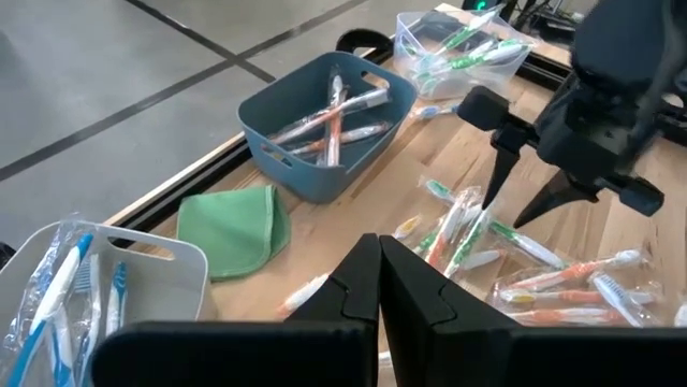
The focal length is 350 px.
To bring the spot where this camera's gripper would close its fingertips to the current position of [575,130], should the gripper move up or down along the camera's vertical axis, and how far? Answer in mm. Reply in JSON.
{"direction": "up", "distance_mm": 66}

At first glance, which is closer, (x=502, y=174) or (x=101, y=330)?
(x=101, y=330)

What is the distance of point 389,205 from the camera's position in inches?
16.43

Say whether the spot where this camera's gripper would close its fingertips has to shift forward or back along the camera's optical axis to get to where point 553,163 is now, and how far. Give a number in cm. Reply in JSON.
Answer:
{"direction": "forward", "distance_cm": 15.7}

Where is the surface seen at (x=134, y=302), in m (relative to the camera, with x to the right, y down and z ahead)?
(-0.178, 0.090, 0.291)

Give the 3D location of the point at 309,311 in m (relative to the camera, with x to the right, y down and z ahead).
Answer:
(-0.006, 0.020, 0.062)

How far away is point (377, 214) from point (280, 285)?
0.452 feet

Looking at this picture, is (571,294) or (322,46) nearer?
(571,294)

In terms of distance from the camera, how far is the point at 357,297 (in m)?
0.067

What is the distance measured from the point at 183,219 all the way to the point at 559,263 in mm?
409

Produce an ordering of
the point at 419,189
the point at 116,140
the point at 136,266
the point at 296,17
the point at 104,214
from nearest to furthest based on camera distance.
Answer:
the point at 136,266 → the point at 419,189 → the point at 104,214 → the point at 116,140 → the point at 296,17

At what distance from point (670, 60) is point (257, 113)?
1.187 feet

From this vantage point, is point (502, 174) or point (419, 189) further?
point (419, 189)

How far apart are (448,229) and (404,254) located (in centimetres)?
32.0

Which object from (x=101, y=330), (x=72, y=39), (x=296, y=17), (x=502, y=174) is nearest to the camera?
(x=101, y=330)

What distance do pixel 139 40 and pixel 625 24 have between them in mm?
2557

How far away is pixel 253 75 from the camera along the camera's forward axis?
79.16 inches

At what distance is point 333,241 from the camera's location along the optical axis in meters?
0.378

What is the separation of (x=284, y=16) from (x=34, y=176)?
185.7 centimetres

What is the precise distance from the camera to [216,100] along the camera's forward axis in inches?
72.03

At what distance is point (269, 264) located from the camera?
35.3cm

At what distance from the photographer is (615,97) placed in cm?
23.7

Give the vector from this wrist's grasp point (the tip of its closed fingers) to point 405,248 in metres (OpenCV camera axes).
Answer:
(0.006, -0.005, -0.016)

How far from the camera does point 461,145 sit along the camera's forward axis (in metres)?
0.501

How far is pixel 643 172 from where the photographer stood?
0.508m

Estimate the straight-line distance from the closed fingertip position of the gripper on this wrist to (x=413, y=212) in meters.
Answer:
0.314

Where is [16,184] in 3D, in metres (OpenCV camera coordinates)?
(-1.306, -0.047, 1.366)
